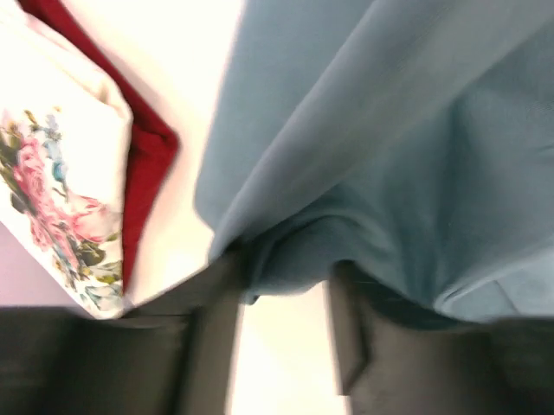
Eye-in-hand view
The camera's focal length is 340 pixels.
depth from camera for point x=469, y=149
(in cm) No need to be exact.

It's roughly 15 centimetres from the lens.

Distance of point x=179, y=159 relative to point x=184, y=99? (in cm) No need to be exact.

Best guess: 5 centimetres.

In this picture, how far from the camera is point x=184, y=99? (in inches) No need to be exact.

It's 9 inches away.

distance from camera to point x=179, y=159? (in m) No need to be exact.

About 0.26 metres from the camera.

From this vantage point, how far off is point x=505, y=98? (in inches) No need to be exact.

Its depth is about 5 inches.

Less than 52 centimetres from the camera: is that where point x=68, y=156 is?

yes

